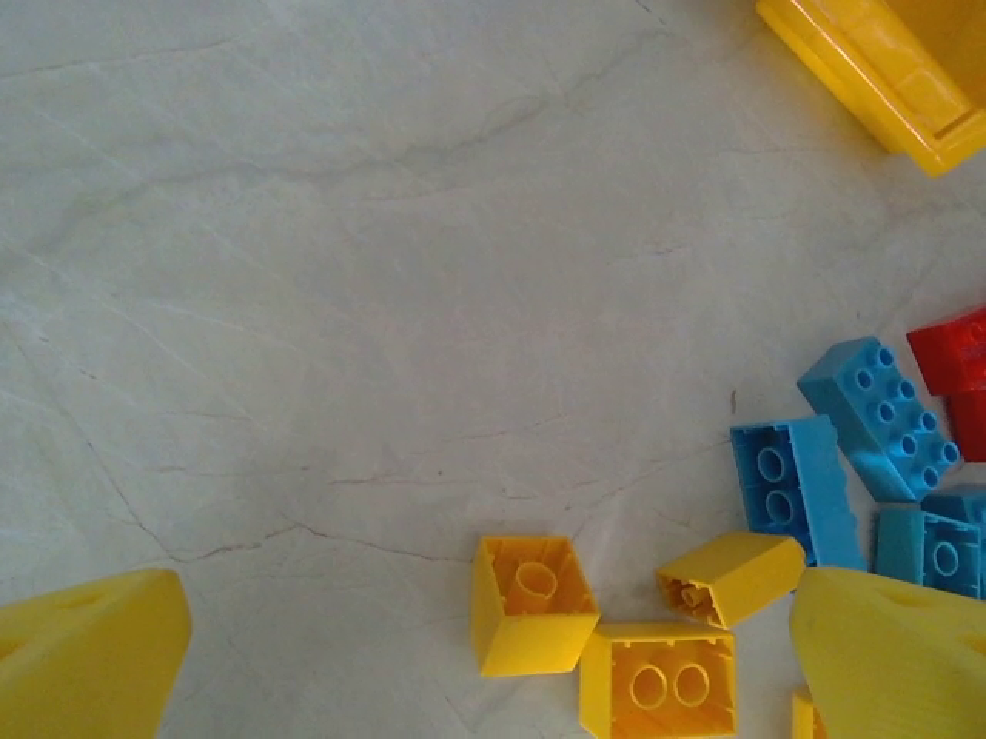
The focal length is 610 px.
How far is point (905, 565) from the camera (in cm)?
23.6
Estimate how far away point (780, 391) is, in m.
0.25
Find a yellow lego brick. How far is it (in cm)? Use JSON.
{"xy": [744, 570], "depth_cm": 19.7}
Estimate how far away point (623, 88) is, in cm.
25.5
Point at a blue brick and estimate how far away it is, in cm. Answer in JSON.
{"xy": [891, 442], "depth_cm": 23.9}
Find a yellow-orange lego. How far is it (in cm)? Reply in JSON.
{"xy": [658, 681], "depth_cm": 19.2}
